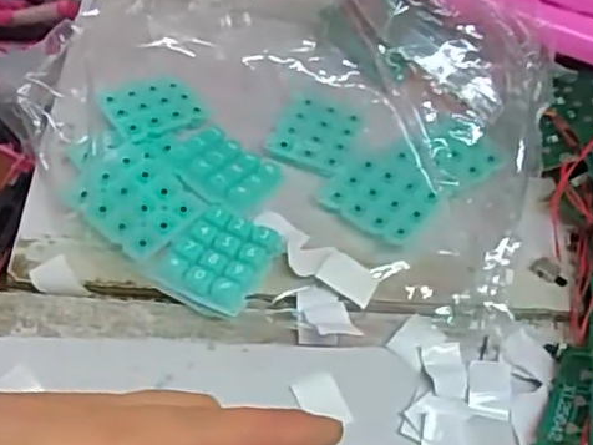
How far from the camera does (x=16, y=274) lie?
0.370 metres

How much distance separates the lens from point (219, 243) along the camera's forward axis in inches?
15.14

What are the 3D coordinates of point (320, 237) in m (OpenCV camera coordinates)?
(0.013, 0.008, 0.407)

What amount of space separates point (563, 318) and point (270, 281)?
0.154 meters

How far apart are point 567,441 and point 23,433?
0.803ft

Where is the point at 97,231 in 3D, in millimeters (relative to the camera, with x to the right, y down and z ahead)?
(-101, 4, 380)

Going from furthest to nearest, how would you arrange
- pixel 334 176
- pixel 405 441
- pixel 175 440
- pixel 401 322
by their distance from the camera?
pixel 334 176
pixel 401 322
pixel 405 441
pixel 175 440

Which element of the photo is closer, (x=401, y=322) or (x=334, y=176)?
(x=401, y=322)

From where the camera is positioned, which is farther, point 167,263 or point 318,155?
point 318,155

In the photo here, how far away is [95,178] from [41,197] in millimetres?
30

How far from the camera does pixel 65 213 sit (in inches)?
15.16

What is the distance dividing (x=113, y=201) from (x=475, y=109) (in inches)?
7.36

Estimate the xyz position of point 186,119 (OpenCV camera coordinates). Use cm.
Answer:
(-6.4, -6.0, 43.6)

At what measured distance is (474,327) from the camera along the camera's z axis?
38.7 cm

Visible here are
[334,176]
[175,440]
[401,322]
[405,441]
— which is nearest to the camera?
[175,440]

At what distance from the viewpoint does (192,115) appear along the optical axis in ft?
1.437

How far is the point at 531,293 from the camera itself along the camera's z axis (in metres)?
0.405

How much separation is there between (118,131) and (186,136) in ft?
0.125

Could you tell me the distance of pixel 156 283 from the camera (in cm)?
37.2

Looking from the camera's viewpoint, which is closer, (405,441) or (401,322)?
(405,441)

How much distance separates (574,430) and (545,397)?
0.084 ft

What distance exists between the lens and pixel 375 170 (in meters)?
0.431

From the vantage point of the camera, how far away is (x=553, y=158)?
0.445 m
